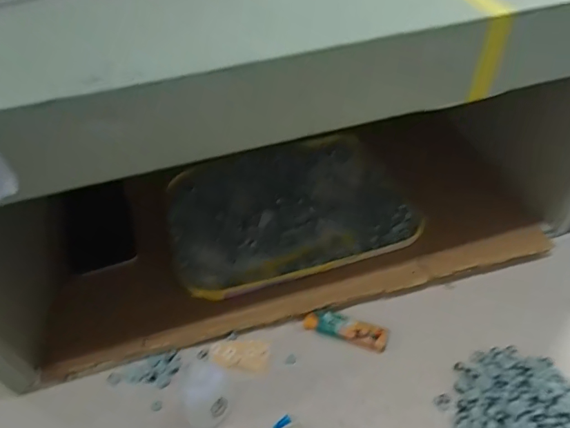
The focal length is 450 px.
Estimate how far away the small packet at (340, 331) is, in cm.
42.9
